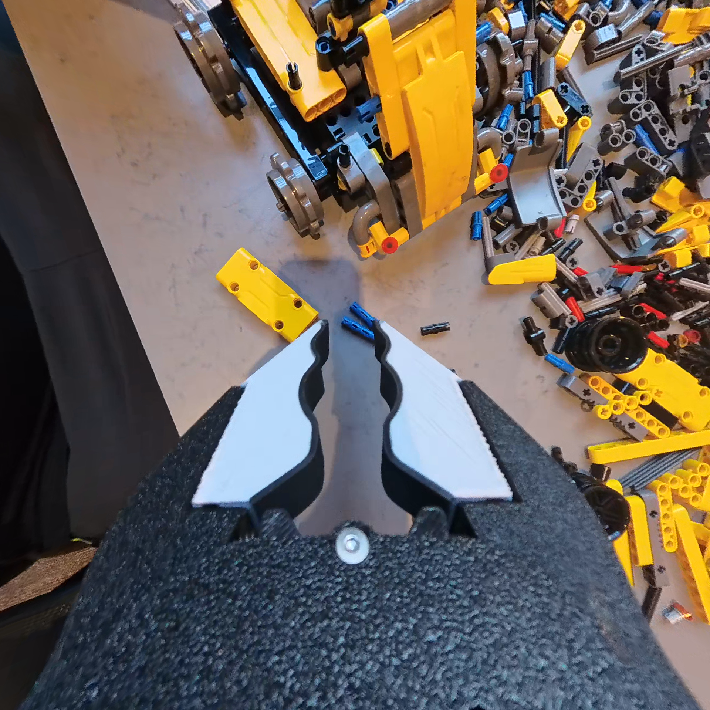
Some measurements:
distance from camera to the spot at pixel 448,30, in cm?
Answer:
9.9 cm
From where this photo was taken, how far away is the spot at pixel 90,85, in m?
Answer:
0.169 m
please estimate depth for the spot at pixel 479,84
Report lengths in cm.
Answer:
14.6 cm
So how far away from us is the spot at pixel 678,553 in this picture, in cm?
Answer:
17.5 cm
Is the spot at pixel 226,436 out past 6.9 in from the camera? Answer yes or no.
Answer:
no
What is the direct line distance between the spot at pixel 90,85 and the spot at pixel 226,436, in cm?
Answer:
23.0 cm
